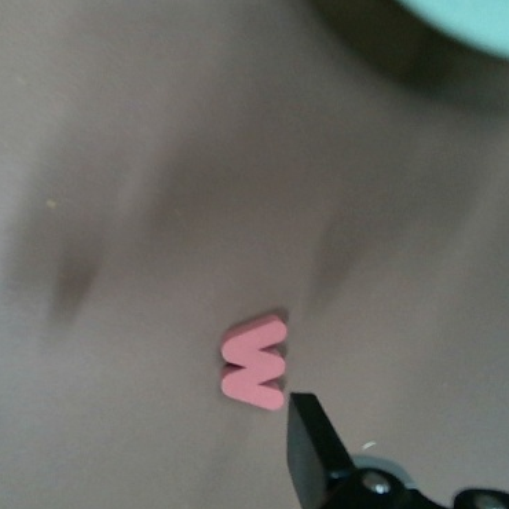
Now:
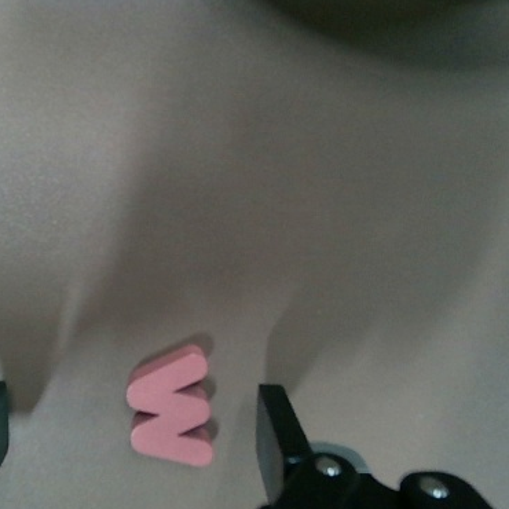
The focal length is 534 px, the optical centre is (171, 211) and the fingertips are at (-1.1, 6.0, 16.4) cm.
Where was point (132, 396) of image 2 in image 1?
[226, 351]
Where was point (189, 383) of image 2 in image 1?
[271, 343]
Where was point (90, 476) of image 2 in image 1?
[184, 412]
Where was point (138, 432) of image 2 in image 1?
[228, 380]
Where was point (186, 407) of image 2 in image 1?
[267, 363]
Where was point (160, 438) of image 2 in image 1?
[244, 385]
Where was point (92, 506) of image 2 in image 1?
[183, 436]
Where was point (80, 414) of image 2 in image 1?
[182, 362]
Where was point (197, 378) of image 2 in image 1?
[277, 341]
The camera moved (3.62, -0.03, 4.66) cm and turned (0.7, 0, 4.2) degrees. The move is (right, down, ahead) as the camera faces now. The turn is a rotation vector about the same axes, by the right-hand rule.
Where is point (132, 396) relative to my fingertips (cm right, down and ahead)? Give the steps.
In image 1: (226, 351)
Lens distortion: small
With the camera's turn undone = (226, 351) rotated by (-0.7, 0, -4.2) degrees = (237, 354)
Parallax in x = 237 - 132 = 105 px
Pixels from centre = 237 - 171 = 66 px
Depth = (focal length * move right - pixels from centre * move ahead) / parallax = (534 * 3.62 - 66 * 4.66) / 105 = (1933.08 - 307.56) / 105 = 1625.52 / 105 = 15.5 cm
Right of the camera = (x - centre x) * depth / focal length = (132 - 171) * 15.5 / 534 = -1.1 cm
Down from the camera = (y - centre y) * depth / focal length = (396 - 211) * 15.5 / 534 = 5.4 cm
Offset = (right, down, depth) - fingertips = (-1.1, 5.4, 15.5) - (-1.1, 6.0, 16.4) = (0.0, -0.6, -0.9) cm
Between the fingers? yes
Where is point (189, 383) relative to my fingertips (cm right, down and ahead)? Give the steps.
In image 1: (271, 343)
Lens distortion: small
With the camera's turn undone = (271, 343) rotated by (-0.7, 0, -4.2) degrees = (281, 342)
Parallax in x = 281 - 189 = 92 px
Pixels from centre = 281 - 171 = 110 px
Depth = (focal length * move right - pixels from centre * move ahead) / parallax = (534 * 3.62 - 110 * 4.66) / 92 = (1933.08 - 512.6) / 92 = 1420.48 / 92 = 15.4 cm
Right of the camera = (x - centre x) * depth / focal length = (189 - 171) * 15.4 / 534 = 0.5 cm
Down from the camera = (y - centre y) * depth / focal length = (383 - 211) * 15.4 / 534 = 5.0 cm
Offset = (right, down, depth) - fingertips = (0.5, 5.0, 15.4) - (-1.1, 6.0, 16.4) = (1.6, -1.0, -1.0) cm
Between the fingers? maybe
